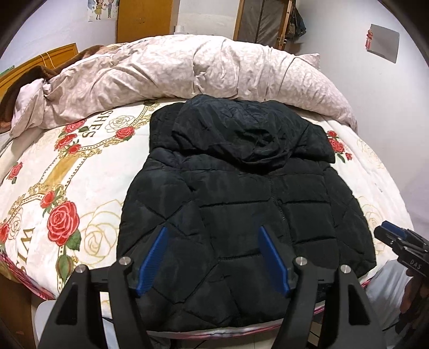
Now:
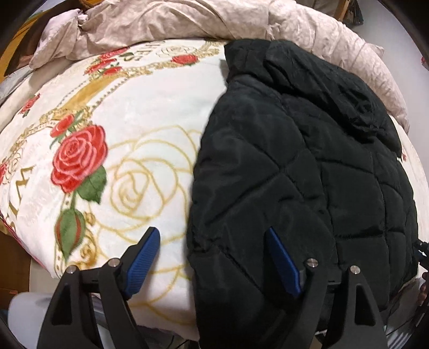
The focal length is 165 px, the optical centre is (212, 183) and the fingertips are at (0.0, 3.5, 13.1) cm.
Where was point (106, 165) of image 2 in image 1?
[79, 228]
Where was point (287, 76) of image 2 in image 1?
[189, 139]
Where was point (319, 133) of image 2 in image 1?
[205, 185]
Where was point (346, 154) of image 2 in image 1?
[233, 194]
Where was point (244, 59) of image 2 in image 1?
[158, 134]
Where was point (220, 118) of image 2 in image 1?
[132, 195]
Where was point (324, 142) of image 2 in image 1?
[210, 191]
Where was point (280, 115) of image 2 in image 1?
[172, 181]
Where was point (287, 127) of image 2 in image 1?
[176, 189]
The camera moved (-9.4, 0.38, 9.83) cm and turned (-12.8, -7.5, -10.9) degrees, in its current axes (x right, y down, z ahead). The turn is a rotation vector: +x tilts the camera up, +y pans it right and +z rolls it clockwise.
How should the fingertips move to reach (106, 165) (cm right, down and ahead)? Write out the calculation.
Same point in image 1: (79, 228)
Lens distortion: too large to triangulate
Depth ≈ 14.3 cm
Right of the camera ≈ -10.8 cm
Down from the camera ≈ -1.8 cm
From the fingertips = (right, down, depth) − fingertips = (-10.8, -1.8, 14.3) − (0.0, 3.5, 13.1) = (-10.8, -5.3, 1.2) cm
Between the fingers? no
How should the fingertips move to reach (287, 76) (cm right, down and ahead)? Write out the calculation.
Same point in image 1: (189, 139)
Lens distortion: too large to triangulate
Depth ≈ 19.1 cm
Right of the camera ≈ 11.2 cm
Down from the camera ≈ -16.2 cm
From the fingertips = (right, down, depth) − fingertips = (11.2, -16.2, 19.1) − (0.0, 3.5, 13.1) = (11.2, -19.7, 6.0) cm
Between the fingers? no
